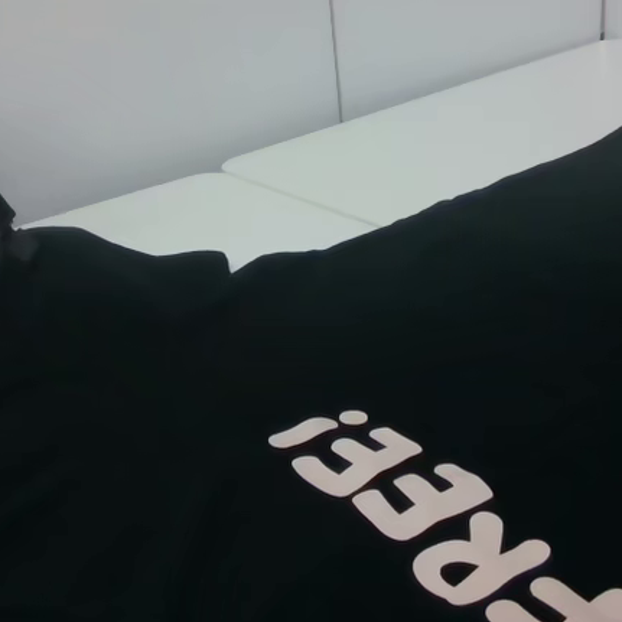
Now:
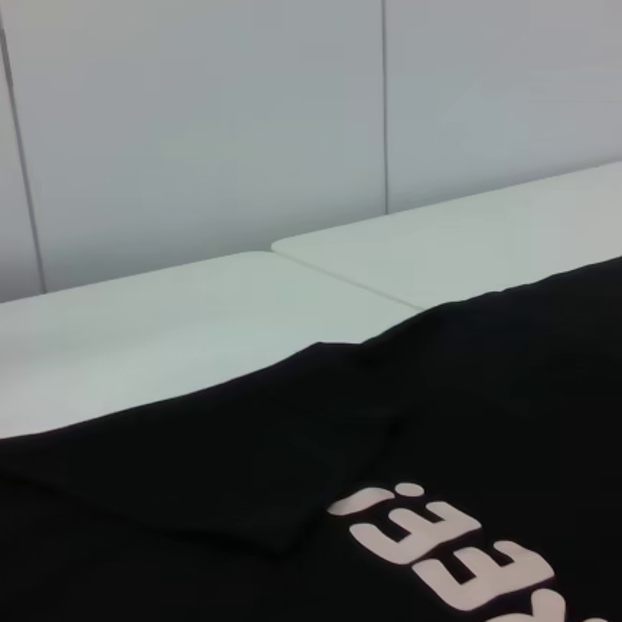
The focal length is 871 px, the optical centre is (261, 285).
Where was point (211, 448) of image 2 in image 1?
[155, 388]
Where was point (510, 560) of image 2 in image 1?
[449, 485]
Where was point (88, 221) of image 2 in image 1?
[29, 153]
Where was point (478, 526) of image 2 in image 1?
[419, 450]
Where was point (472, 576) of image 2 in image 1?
[411, 504]
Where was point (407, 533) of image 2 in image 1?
[348, 463]
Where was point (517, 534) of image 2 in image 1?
[459, 456]
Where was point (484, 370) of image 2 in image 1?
[432, 284]
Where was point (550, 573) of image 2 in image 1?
[489, 495]
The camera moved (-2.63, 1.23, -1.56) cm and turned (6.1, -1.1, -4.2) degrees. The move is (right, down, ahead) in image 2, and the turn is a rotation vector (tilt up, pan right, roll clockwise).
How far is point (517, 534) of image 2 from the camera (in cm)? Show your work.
In image 1: (459, 456)
Lens distortion: small
Without the rotation = (459, 456) rotated by (-6.1, 1.1, 4.2) degrees = (466, 571)
Disparity in x = 466 − 517 = -51 px
Pixels from centre = 466 − 261 = 205 px
Depth = (focal length × move right − pixels from centre × move ahead) ÷ disparity = (871 × (-2.63) − 205 × (-1.56)) ÷ (-51) = (-2290.73 − (-319.8)) ÷ (-51) = -1970.93 ÷ (-51) = 38.6 cm
